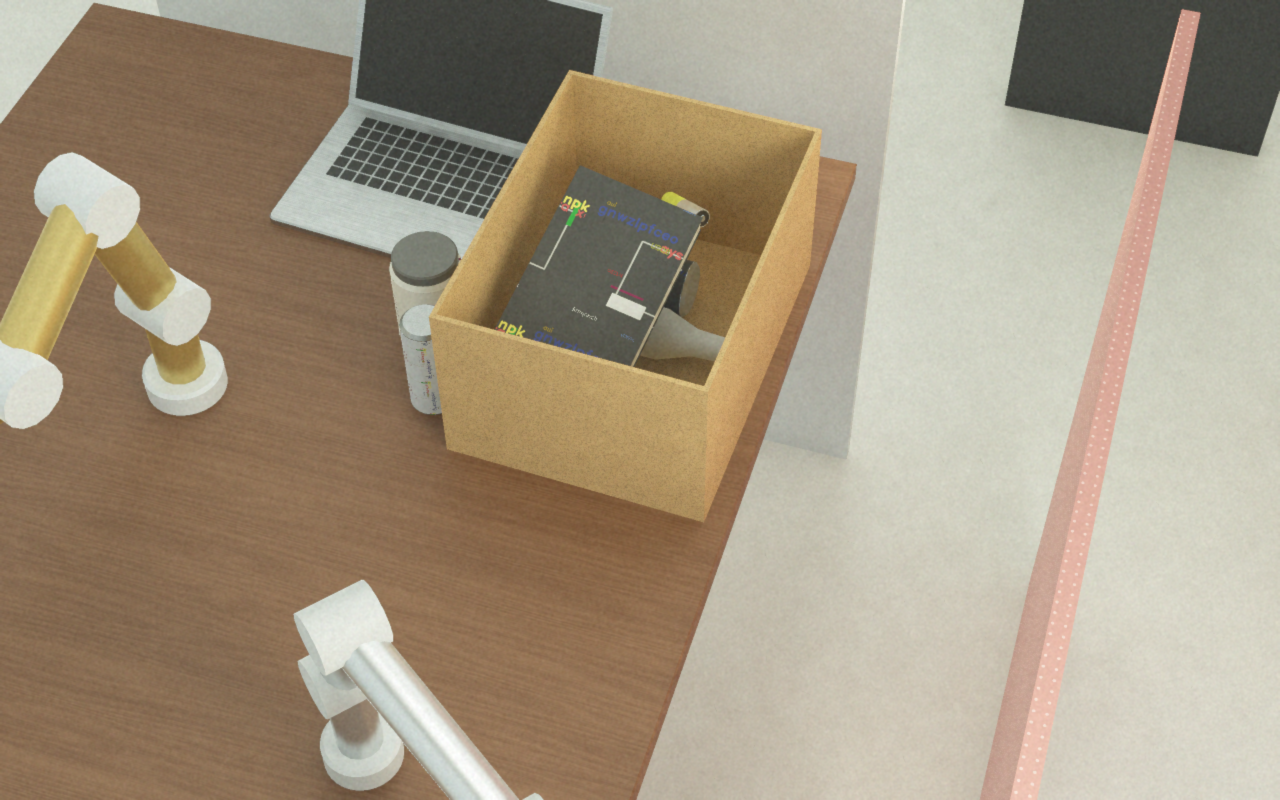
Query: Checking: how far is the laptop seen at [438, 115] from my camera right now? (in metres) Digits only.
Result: 2.44
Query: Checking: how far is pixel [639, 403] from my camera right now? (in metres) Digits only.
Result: 1.95
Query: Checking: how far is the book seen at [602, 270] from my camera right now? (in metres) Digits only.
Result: 2.09
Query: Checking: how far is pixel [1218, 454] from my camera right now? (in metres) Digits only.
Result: 3.13
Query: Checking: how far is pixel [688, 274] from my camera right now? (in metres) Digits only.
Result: 2.20
